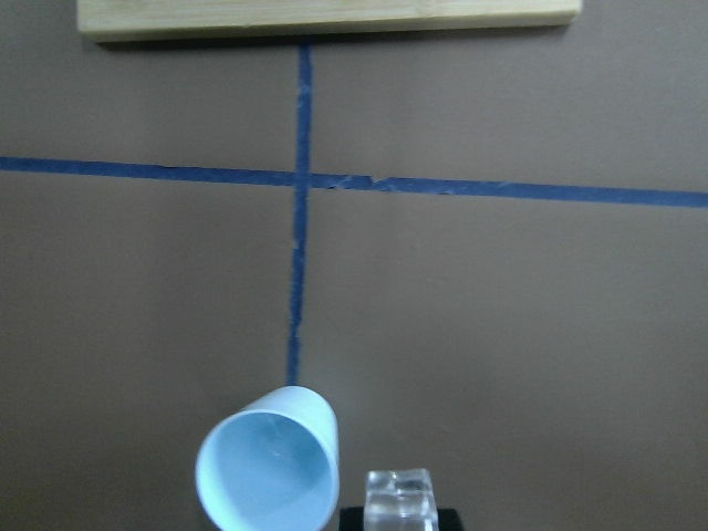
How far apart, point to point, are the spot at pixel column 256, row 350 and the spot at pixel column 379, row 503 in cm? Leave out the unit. 22.1
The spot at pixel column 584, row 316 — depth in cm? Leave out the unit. 33.6
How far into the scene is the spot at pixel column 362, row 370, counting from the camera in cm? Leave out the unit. 35.2
